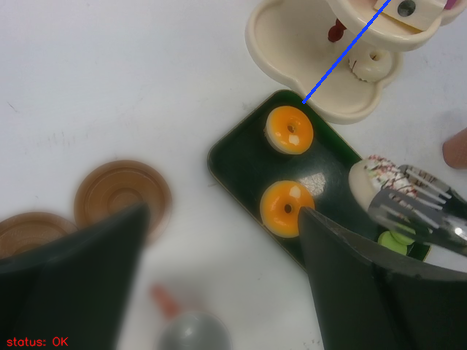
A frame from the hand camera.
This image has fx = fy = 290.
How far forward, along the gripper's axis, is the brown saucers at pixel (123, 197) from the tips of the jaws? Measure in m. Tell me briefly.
0.114 m.

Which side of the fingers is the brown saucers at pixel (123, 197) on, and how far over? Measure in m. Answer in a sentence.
It comes to 0.125 m to the left.

